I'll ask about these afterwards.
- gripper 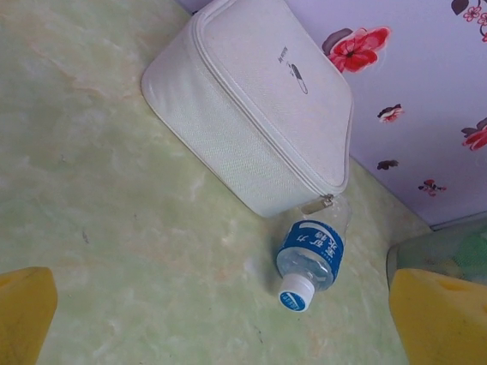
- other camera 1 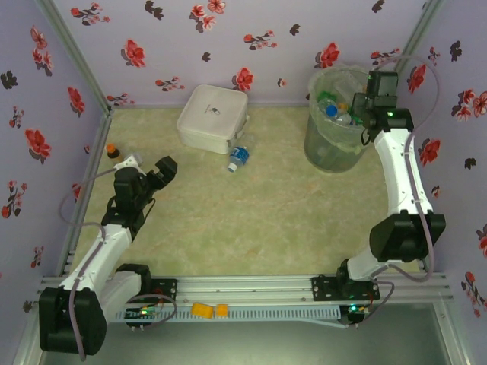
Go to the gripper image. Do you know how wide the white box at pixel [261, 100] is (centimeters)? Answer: 21.0 centimeters
